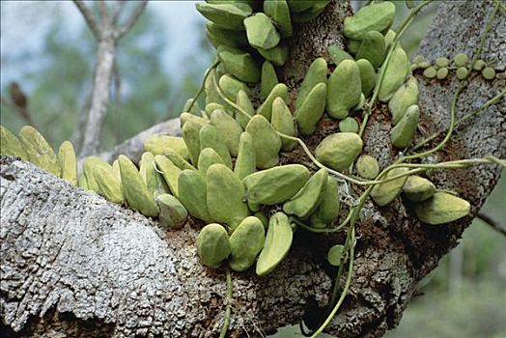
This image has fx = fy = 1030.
Would the flattened pod at (225,196) go between two walls 3.7 in apart? Return a boolean.
true
Tell me if the green seed pod at (275,183) is wider than 0.7 in. Return a boolean.
true
How long does the green seed pod at (275,183) measure from end to end? (Unit: inches) Just the number.
2.6
What's the distance between the flattened pod at (225,196) and the green seed pod at (275,183)? (Unit: inches) Just the number.
2.1
